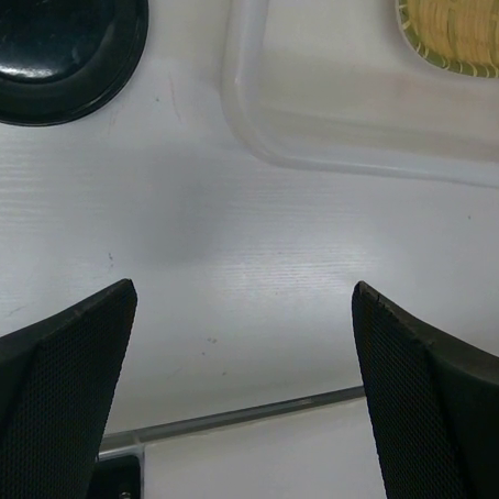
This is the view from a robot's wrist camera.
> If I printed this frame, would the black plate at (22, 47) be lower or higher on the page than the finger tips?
higher
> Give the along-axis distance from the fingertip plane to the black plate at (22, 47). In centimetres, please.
18.4
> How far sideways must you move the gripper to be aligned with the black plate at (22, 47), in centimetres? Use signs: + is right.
-14.6
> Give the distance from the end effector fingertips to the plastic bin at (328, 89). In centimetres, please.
26.7
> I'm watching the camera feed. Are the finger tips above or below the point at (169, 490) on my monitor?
above
